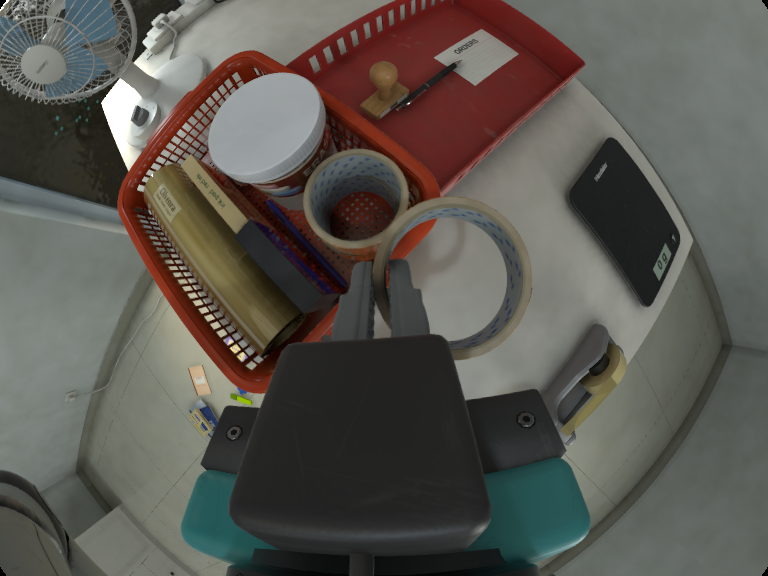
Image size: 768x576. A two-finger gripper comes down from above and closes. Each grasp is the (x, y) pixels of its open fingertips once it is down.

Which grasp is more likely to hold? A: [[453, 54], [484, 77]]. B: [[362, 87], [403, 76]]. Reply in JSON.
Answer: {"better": "B", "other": "slips"}

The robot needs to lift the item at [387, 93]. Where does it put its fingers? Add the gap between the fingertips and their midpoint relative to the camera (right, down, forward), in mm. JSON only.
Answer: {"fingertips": [[360, 86], [405, 75]], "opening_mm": 55, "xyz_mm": [-1, -242, 273]}

